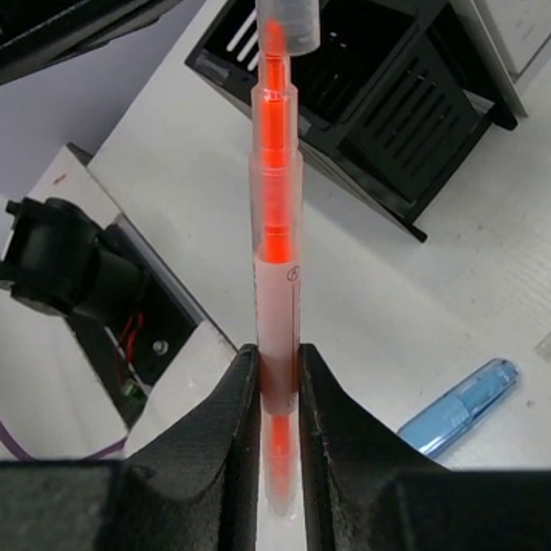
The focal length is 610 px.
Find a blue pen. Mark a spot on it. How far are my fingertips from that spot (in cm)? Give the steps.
Where the fingertips would meet: at (280, 344), depth ≈ 14.9 cm
Blue pen: at (448, 420), depth ≈ 36.9 cm
Forward = object depth − fingertip depth = 36.9 − 14.9 = 22.0 cm
Right of the fingertips ≈ 10.0 cm
Down from the fingertips ≈ 7.2 cm
Total distance = √(forward² + right² + down²) = √(22.0² + 10.0² + 7.2²) = 25.2 cm
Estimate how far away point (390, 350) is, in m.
0.42
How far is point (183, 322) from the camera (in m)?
0.54
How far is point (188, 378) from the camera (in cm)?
51.2
